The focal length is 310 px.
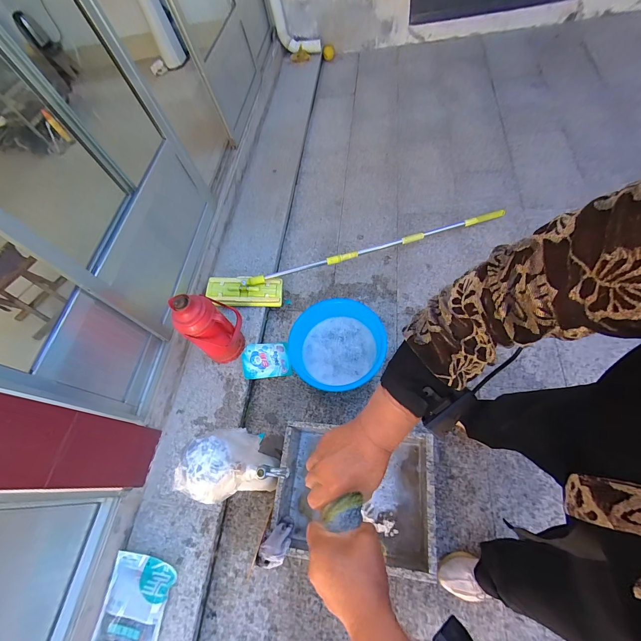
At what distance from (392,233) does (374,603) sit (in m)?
1.473

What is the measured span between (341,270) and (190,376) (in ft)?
2.711

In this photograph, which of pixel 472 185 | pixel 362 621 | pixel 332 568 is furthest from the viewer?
pixel 472 185

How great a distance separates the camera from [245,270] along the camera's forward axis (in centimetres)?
150.3

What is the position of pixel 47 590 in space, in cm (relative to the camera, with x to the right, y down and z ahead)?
(-75.2, 74.5, 85.2)

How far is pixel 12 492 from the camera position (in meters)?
0.716

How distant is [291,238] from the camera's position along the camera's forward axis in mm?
1646

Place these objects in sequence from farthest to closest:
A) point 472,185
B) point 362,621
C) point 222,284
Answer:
point 472,185, point 222,284, point 362,621

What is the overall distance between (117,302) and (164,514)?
2.414 feet

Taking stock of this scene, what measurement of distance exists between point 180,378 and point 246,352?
11.58 inches

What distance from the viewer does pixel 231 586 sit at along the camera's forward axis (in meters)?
0.992

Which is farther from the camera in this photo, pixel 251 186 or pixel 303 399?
pixel 251 186

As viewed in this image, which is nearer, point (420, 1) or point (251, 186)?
point (251, 186)

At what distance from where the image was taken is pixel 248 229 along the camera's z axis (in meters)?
1.621

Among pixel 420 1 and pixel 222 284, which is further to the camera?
pixel 420 1

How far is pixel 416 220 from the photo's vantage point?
154.9 centimetres

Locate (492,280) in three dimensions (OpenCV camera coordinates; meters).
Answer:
(0.154, -0.036, 0.276)

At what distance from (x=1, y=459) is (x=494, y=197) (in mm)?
2007

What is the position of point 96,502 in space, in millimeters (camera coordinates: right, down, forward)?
(-698, 569, 966)

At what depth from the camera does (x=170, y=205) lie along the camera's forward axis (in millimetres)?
1279

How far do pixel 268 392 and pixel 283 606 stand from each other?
2.225 ft

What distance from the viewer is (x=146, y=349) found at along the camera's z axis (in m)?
1.163

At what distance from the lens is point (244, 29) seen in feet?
6.171
